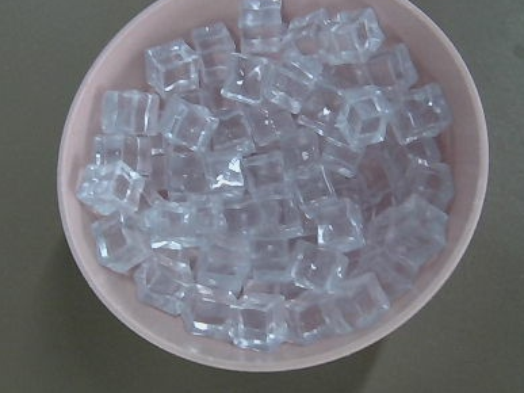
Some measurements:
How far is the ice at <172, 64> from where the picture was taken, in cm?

33.2

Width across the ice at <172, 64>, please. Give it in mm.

30

